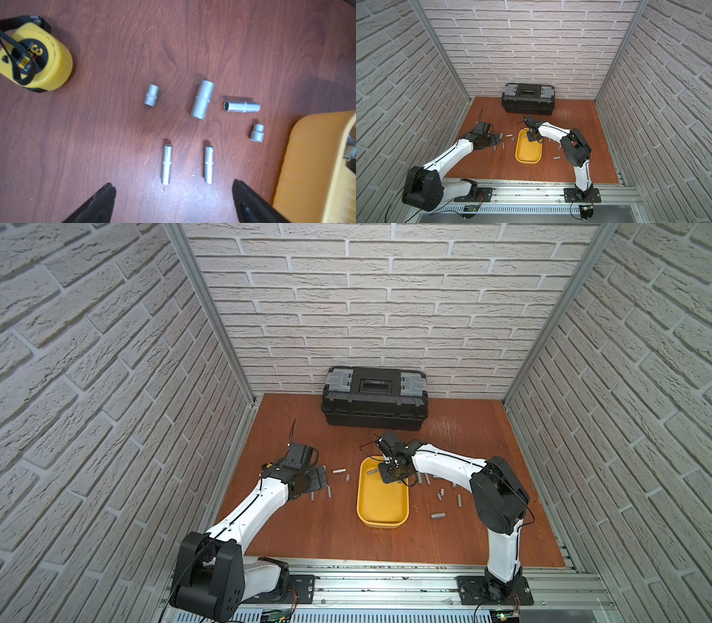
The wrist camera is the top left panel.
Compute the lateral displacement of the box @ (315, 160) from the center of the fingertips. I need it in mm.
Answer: Looks like 171 mm right.
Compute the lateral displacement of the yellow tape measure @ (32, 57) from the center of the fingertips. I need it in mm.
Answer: Looks like 139 mm left.
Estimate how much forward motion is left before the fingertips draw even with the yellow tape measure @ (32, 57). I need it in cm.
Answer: Looks like 6.9 cm.
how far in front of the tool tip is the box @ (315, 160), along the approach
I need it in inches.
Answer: About 1.9 in.
